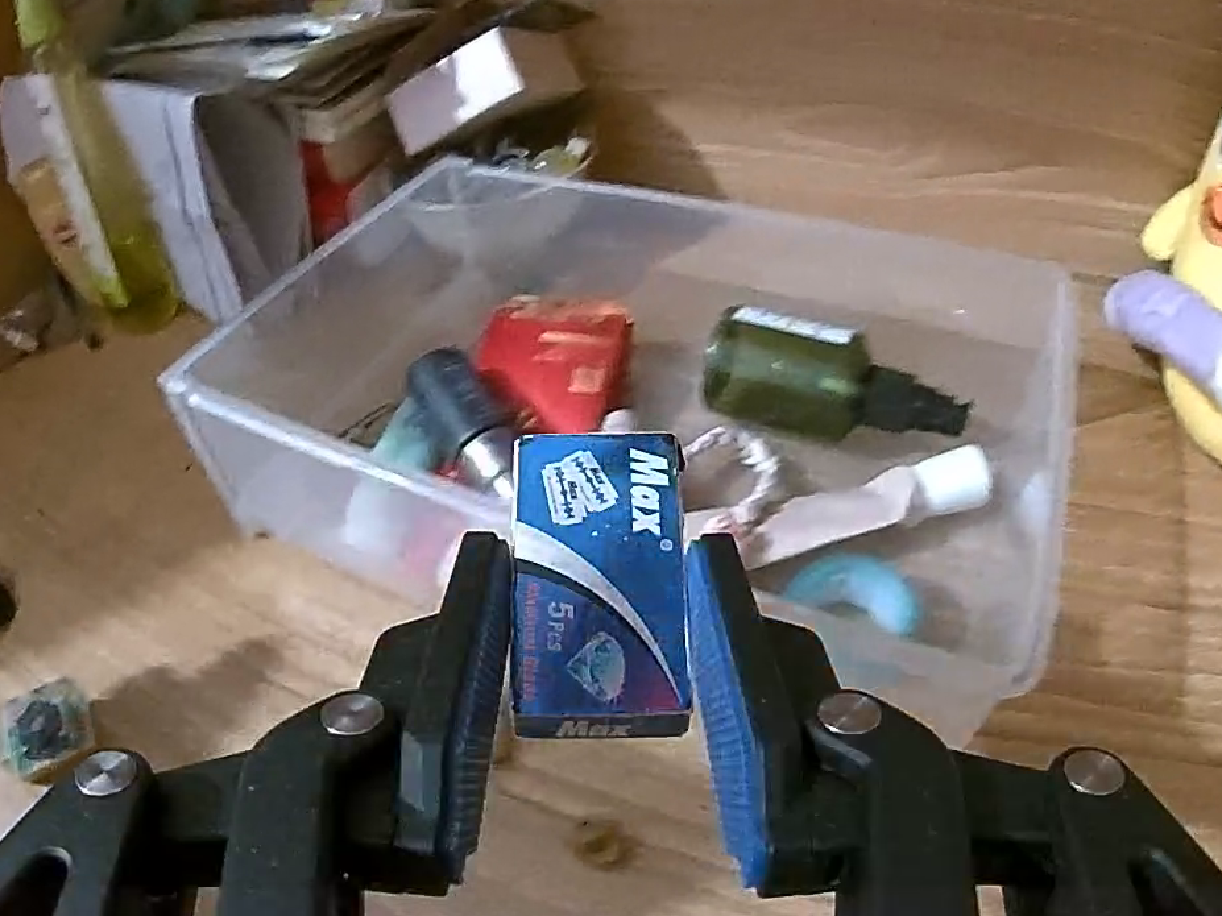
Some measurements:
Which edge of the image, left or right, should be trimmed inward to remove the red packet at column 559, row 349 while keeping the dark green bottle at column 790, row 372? left
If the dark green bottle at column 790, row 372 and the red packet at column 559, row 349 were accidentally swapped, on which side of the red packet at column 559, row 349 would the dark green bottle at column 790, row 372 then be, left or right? left
